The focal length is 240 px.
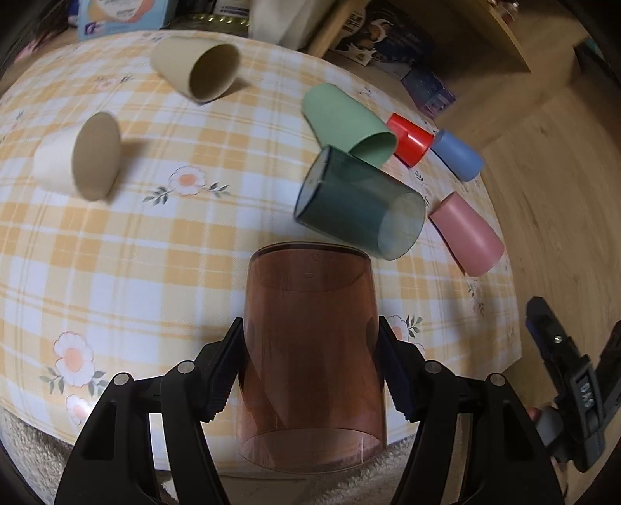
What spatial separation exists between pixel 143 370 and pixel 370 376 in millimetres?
136

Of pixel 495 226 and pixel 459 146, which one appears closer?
pixel 459 146

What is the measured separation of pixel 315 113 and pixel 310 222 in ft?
0.438

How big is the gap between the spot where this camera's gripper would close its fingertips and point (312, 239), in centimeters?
8.6

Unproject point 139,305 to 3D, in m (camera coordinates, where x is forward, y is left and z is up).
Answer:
(0.126, 0.112, -0.031)

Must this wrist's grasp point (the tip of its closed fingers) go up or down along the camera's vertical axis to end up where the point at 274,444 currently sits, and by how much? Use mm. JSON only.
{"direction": "down", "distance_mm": 30}

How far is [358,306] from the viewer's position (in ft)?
0.315

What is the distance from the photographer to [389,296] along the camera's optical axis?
8.58 inches

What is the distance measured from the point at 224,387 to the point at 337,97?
261mm

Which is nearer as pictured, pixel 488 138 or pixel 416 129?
pixel 416 129

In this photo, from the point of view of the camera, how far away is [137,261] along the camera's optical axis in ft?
0.440

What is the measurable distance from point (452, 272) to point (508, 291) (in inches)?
10.54

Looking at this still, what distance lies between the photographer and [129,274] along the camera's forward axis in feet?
0.421

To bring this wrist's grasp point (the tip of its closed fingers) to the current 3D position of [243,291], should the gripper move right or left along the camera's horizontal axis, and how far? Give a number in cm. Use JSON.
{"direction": "left", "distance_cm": 4.5}

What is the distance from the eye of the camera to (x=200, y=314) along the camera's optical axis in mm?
144

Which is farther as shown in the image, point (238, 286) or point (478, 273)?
point (478, 273)

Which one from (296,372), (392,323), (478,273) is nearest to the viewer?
(296,372)

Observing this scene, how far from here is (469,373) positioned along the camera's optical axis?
0.797 feet

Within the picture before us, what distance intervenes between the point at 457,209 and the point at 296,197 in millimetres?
204

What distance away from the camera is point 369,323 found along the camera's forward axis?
3.77 inches

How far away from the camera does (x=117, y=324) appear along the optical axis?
0.375 feet

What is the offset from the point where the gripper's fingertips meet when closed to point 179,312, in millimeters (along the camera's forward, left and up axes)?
(7, 84, 0)

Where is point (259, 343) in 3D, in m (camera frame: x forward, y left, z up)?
(0.088, 0.020, -0.033)

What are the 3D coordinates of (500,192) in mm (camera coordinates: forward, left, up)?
(480, -524, 181)

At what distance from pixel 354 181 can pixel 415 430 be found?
0.246 meters

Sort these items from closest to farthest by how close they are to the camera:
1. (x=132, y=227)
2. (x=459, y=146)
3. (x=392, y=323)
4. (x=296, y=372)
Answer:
(x=296, y=372) → (x=132, y=227) → (x=392, y=323) → (x=459, y=146)

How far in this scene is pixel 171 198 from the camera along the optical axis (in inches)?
6.24
